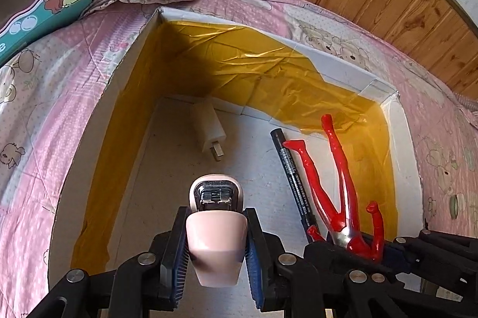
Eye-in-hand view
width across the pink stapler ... 1.0 inches
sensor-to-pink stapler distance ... 3.5 inches
